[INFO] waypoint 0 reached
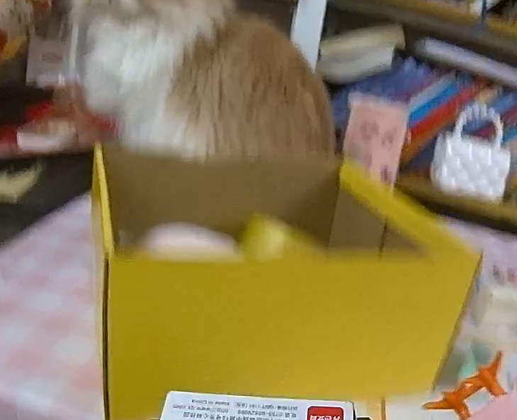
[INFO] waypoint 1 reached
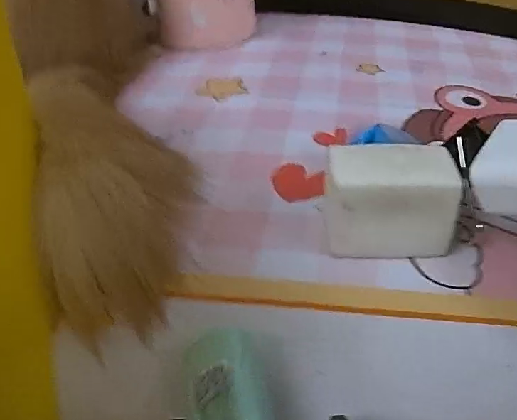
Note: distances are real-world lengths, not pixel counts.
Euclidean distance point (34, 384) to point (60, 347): 4 cm
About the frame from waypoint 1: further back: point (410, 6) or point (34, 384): point (410, 6)
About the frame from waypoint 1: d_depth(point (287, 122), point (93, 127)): 5 cm
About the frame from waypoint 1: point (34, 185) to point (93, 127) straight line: 6 cm
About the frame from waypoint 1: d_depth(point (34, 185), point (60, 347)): 3 cm
